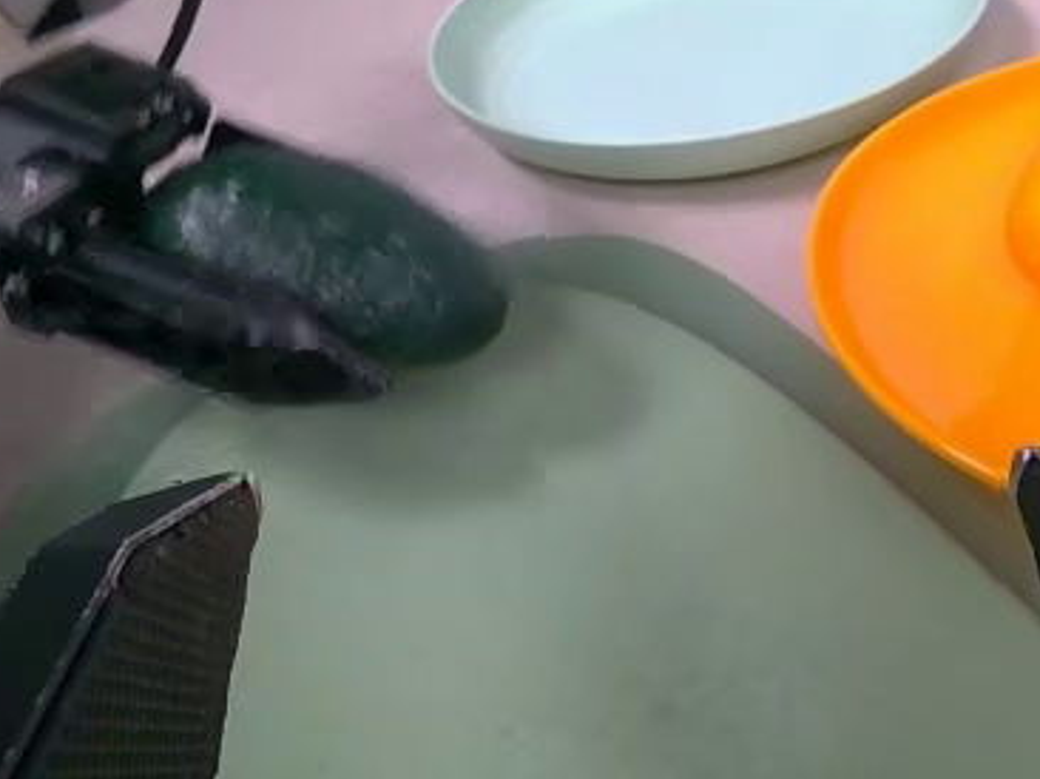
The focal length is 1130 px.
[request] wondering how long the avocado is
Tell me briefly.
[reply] 8.0 centimetres end to end.
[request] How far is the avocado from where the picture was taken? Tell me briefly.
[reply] Around 24.8 centimetres.
